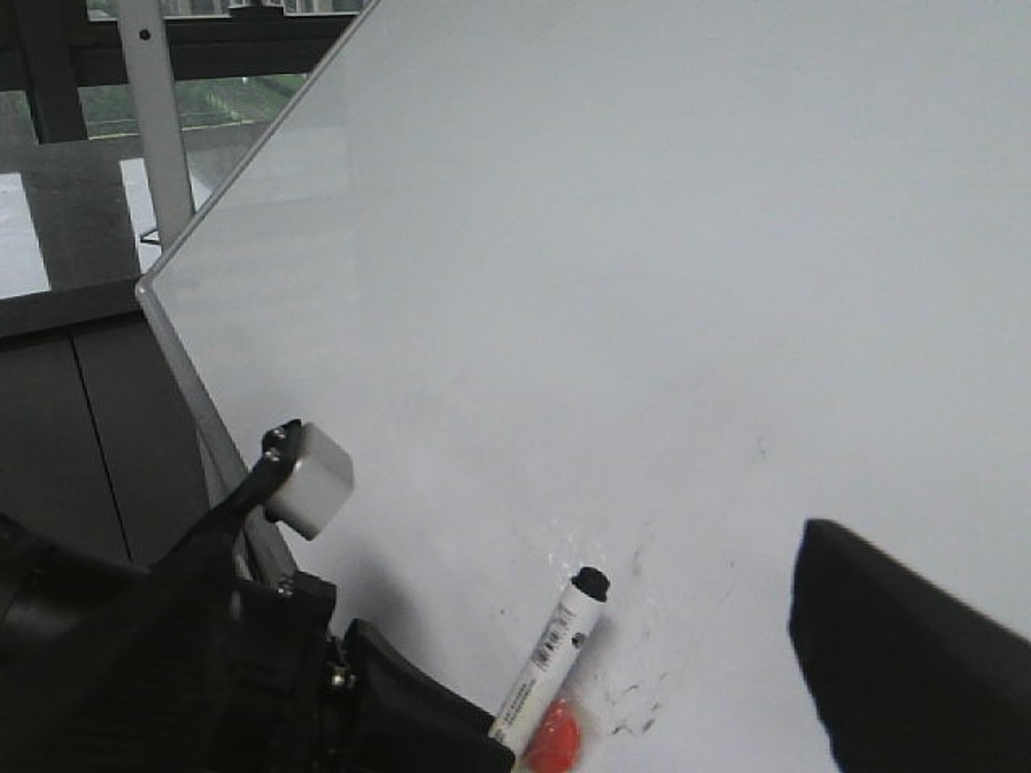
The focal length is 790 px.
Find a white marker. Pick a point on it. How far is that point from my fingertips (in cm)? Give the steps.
Where the fingertips would meet: at (526, 584), depth ≈ 11.7 cm
White marker: at (577, 611), depth ≈ 32.2 cm
Ahead = object depth − fingertip depth = 32.2 − 11.7 = 20.5 cm
Right of the fingertips ≈ 2.2 cm
Down from the fingertips ≈ 6.6 cm
Straight-line distance = √(ahead² + right² + down²) = √(20.5² + 2.2² + 6.6²) = 21.6 cm
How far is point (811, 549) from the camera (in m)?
0.104
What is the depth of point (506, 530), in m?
0.388
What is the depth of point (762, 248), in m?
0.372
